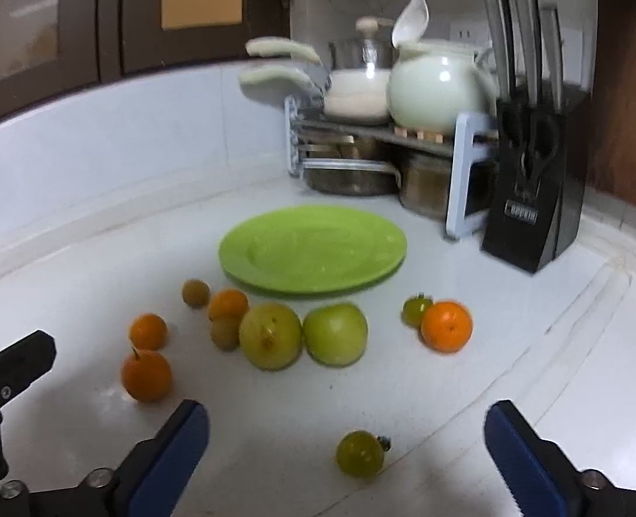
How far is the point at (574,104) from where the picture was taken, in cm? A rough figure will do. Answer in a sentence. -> The camera sees the point at (574,104) at a depth of 29 centimeters.
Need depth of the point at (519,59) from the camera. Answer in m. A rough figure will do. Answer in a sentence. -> The z-distance from the camera to the point at (519,59) is 0.31 meters.
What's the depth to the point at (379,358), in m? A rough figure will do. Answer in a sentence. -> The point at (379,358) sits 0.28 meters from the camera.
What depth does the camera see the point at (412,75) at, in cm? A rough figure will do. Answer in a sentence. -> From where the picture was taken, the point at (412,75) is about 41 centimeters away.
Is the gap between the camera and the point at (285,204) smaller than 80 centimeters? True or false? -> True.
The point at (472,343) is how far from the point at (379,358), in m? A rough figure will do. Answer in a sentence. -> The point at (379,358) and the point at (472,343) sit about 0.08 meters from each other.
